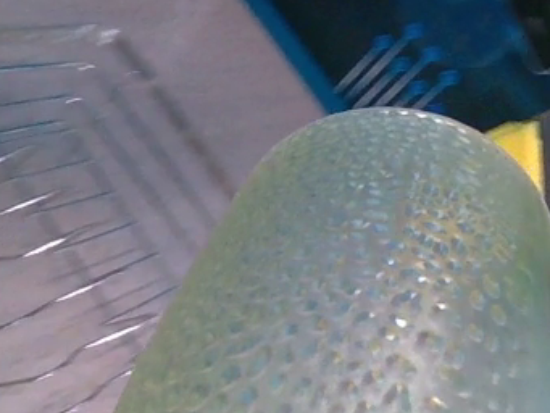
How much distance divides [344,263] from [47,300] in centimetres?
39.5

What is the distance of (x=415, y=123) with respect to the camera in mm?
105

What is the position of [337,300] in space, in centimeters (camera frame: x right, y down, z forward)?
(0.7, 1.1, 7.3)

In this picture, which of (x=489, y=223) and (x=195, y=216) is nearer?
(x=489, y=223)

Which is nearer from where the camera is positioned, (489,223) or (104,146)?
(489,223)

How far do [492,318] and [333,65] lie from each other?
31.53 inches

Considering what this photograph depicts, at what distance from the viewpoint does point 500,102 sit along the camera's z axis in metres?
0.714

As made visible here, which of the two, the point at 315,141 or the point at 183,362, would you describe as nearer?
the point at 183,362

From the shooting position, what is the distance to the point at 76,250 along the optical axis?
0.470 metres

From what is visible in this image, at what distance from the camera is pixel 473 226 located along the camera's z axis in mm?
88

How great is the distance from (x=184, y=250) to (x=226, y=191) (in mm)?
94

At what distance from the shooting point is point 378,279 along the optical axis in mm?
75

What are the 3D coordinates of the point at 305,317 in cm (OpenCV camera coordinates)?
(0.4, 1.3, 7.2)

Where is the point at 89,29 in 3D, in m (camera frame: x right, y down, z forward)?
(-0.177, -0.169, 0.625)

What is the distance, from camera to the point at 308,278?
0.252 ft

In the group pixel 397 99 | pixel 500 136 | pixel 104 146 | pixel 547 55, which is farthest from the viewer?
pixel 397 99

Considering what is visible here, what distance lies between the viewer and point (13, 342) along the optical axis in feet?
1.323

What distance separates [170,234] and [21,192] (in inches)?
4.70

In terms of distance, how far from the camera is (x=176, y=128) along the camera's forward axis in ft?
2.018

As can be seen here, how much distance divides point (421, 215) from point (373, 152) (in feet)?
0.052

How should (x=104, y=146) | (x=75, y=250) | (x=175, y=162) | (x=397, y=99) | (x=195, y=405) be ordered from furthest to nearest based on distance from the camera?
1. (x=397, y=99)
2. (x=175, y=162)
3. (x=104, y=146)
4. (x=75, y=250)
5. (x=195, y=405)

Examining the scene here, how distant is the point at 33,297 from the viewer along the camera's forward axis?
430 millimetres
